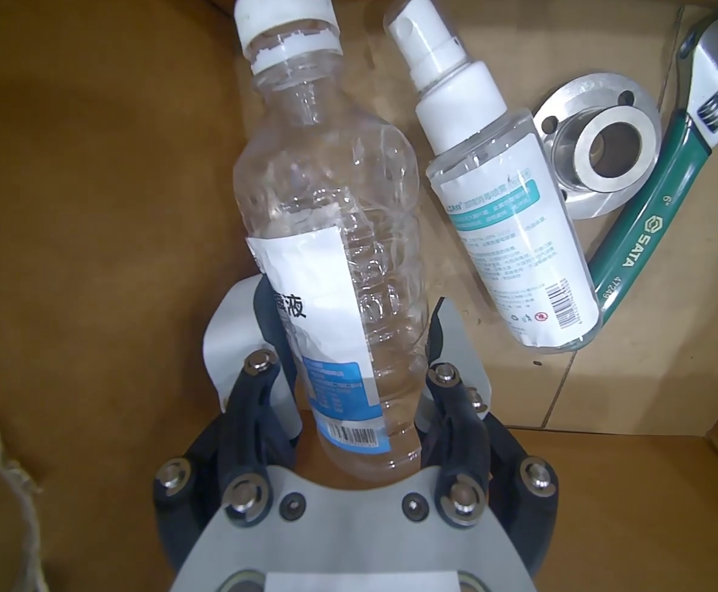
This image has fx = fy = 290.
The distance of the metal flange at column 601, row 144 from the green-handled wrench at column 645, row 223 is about 3.9 centimeters.
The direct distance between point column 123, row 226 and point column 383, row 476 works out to 13.2 centimeters.
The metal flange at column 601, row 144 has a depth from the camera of 11.4 centimeters.
